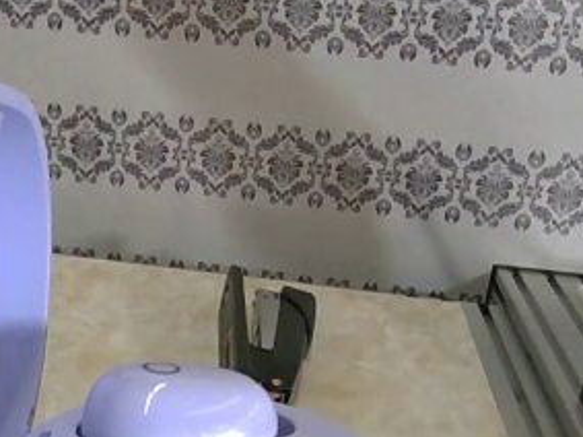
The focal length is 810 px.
> Distance of the surface at (569, 353) from the lens in centimetres?
58.5 centimetres
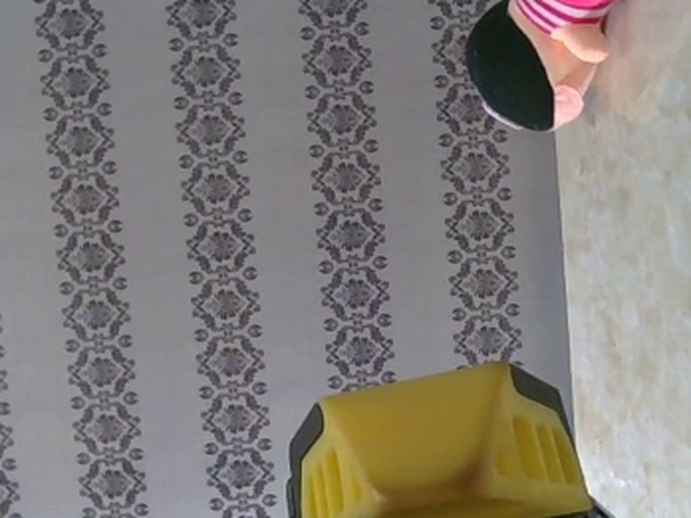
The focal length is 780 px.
> Distance of the surface at (209, 260) from the lens in centimetres?
80.6 centimetres
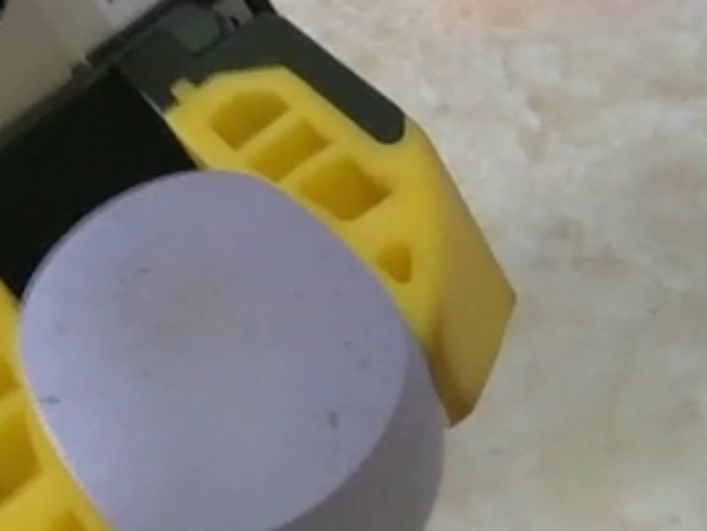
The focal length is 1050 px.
> Distance of the surface at (345, 121) from the lens in centimetres?
14.8 centimetres
